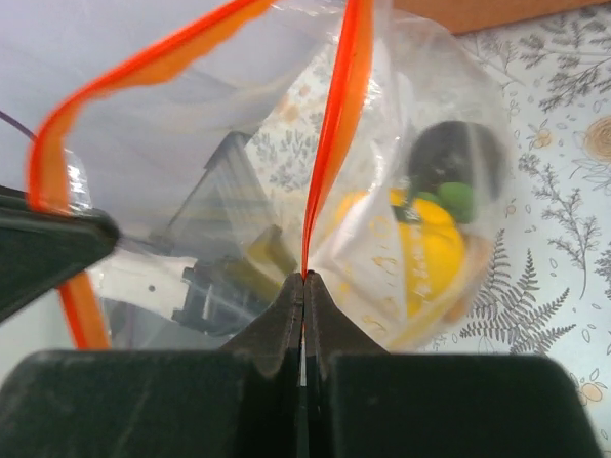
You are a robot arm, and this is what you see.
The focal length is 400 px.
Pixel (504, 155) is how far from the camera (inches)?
14.6 in
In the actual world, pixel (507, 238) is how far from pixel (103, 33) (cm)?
52.0 cm
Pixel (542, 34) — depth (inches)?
14.4 in
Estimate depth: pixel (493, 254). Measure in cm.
36.4 cm
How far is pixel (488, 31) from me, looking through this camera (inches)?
15.9 in
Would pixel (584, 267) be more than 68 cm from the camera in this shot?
No
